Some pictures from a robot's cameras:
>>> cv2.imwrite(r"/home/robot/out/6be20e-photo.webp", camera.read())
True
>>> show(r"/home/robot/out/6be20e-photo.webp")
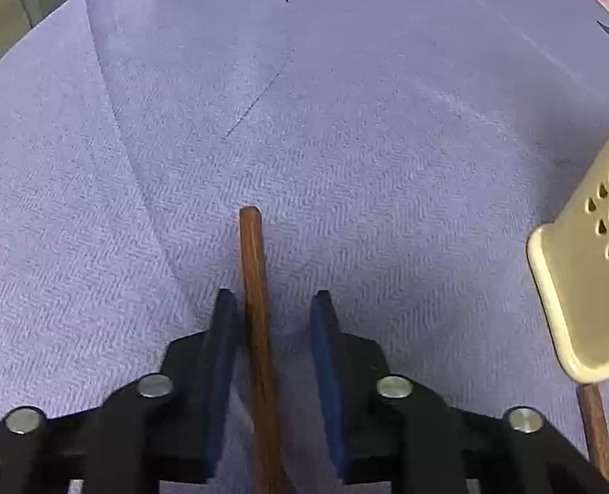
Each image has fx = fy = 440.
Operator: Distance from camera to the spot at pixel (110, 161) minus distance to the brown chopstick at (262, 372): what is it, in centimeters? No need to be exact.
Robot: 3
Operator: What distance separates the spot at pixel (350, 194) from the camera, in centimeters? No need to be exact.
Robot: 16
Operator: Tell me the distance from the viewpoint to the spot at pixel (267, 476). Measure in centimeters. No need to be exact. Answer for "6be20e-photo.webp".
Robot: 11
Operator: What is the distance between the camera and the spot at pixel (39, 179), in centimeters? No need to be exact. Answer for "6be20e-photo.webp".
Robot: 15
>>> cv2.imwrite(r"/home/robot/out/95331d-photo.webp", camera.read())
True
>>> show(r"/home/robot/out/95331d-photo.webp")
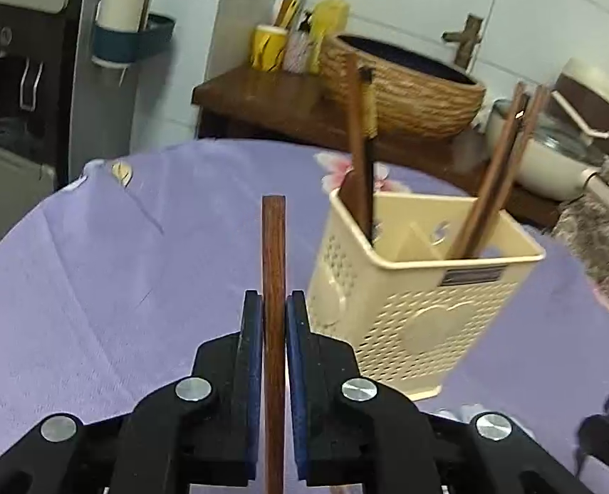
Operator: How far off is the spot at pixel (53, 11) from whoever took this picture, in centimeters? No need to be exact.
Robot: 55
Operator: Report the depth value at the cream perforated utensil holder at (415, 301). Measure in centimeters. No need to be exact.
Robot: 24
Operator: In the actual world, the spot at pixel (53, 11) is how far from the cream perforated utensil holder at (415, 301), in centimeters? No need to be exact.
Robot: 69
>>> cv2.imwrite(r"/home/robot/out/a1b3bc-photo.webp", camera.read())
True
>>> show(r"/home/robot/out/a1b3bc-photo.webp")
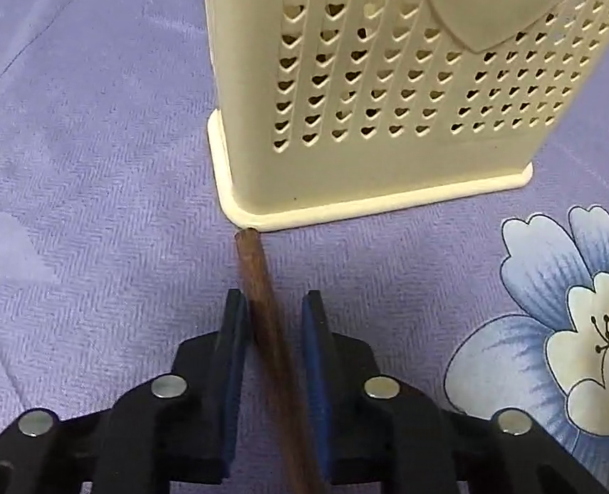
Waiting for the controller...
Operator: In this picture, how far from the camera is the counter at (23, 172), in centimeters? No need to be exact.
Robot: 15
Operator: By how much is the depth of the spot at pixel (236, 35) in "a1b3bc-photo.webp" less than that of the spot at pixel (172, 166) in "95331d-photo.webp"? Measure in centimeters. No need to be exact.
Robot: 43
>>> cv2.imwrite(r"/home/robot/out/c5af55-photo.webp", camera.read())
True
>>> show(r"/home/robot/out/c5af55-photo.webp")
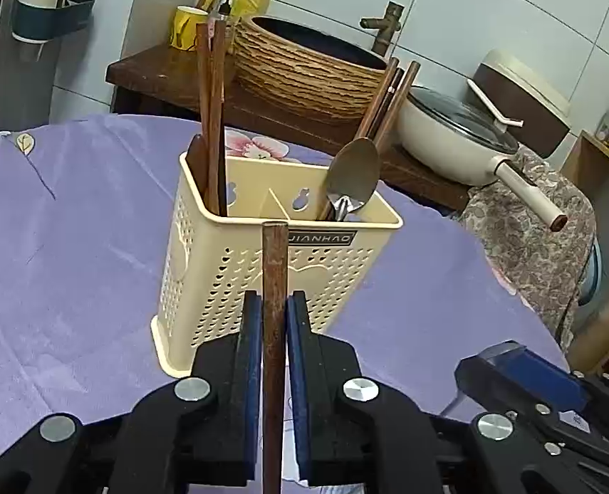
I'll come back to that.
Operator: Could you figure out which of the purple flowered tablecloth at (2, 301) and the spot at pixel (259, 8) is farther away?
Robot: spot at pixel (259, 8)
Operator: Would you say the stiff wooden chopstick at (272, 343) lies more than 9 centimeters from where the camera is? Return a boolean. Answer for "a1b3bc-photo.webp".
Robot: True
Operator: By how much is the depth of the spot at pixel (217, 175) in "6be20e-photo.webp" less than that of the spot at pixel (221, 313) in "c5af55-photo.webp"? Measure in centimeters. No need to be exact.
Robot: 13
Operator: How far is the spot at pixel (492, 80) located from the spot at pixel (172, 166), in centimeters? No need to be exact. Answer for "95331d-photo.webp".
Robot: 98
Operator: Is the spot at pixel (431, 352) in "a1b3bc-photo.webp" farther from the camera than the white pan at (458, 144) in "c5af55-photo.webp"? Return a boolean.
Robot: False
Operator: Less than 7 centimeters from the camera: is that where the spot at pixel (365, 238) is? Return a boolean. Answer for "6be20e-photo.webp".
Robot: False
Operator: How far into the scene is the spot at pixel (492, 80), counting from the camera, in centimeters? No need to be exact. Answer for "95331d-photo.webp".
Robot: 110
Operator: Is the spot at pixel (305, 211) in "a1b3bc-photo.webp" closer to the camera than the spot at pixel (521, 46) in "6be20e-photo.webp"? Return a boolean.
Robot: True
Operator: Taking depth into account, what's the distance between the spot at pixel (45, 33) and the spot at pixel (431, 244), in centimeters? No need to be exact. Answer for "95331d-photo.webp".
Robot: 69
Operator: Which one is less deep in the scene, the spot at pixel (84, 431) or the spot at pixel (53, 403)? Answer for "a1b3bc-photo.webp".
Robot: spot at pixel (84, 431)
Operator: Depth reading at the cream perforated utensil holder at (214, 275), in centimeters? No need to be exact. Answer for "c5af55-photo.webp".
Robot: 25
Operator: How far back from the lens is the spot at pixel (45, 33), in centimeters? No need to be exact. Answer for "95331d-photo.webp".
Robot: 58
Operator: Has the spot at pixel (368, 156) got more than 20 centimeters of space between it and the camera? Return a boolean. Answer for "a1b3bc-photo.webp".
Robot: False
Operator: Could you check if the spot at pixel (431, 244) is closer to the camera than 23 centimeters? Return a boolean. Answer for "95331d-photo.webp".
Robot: False
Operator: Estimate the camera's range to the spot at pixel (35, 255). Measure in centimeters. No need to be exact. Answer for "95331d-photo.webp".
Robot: 34
